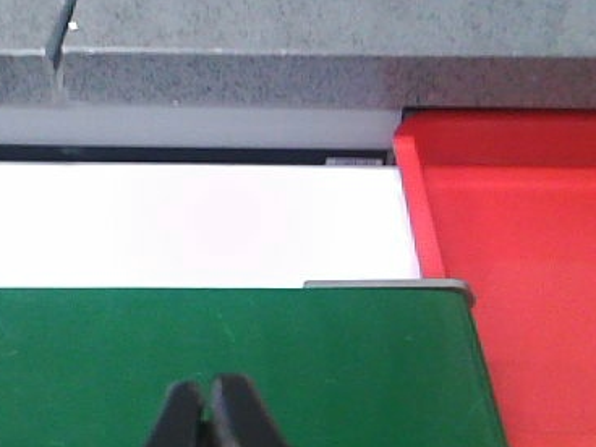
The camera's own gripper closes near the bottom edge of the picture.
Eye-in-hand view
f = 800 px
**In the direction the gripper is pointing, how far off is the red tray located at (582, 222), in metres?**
0.370 metres

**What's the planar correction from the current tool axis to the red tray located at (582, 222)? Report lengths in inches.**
9.0 inches right, then 4.0 inches down

